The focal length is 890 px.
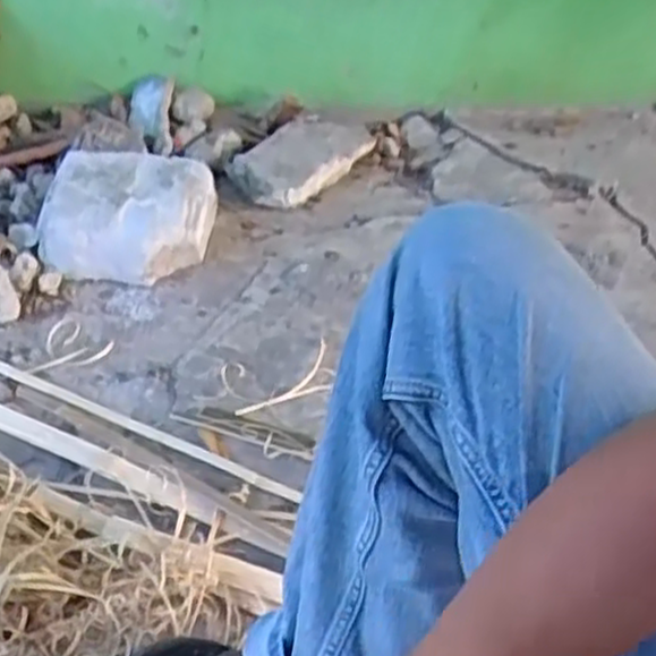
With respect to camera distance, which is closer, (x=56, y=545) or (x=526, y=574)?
(x=526, y=574)

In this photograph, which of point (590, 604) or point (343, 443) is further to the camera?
point (343, 443)

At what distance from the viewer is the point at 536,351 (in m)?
0.48

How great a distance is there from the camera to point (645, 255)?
1.31 metres

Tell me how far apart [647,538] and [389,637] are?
0.26 metres

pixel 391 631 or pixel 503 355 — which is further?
pixel 391 631

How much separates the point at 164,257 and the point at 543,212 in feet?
1.88

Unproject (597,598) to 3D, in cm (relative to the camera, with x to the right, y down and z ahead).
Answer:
(11.4, 11.5, 38.0)

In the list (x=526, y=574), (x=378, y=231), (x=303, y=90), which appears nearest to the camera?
(x=526, y=574)

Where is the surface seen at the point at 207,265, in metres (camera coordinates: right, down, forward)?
(-0.182, -0.094, 1.342)

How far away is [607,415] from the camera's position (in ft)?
1.58

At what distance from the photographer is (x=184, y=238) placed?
1.28 meters

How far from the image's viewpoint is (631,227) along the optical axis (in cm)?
135.7

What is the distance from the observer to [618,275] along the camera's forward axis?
128.5 cm

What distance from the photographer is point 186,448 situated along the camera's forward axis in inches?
40.62

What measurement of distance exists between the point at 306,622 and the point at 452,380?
9.09 inches

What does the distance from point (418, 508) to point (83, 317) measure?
0.82m

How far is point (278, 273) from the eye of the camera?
130.7 centimetres

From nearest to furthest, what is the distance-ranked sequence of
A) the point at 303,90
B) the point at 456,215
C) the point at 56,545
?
the point at 456,215
the point at 56,545
the point at 303,90

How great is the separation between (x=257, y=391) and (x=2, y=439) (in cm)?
31.2

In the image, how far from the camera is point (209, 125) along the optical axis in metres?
1.57

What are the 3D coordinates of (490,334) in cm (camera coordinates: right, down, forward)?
(8.8, 0.4, 49.3)

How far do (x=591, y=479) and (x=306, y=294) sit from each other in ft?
2.91
